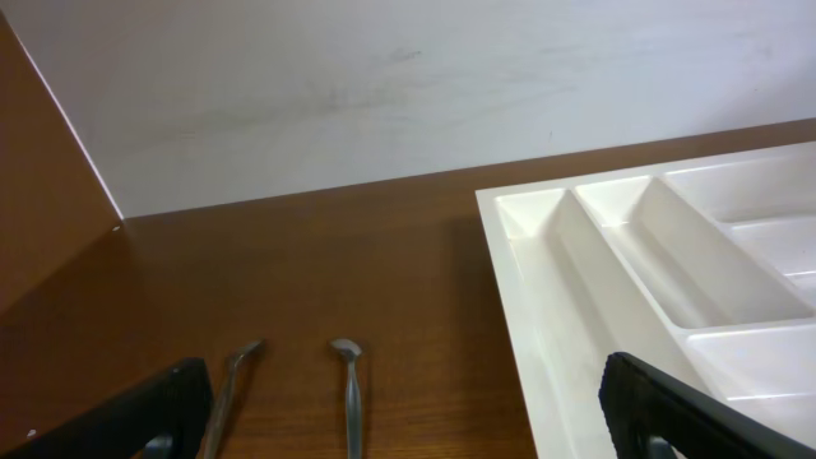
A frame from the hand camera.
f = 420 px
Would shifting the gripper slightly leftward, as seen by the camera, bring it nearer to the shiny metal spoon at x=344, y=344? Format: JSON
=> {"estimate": "yes"}
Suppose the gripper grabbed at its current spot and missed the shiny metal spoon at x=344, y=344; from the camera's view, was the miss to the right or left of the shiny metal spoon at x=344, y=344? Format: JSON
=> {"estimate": "right"}
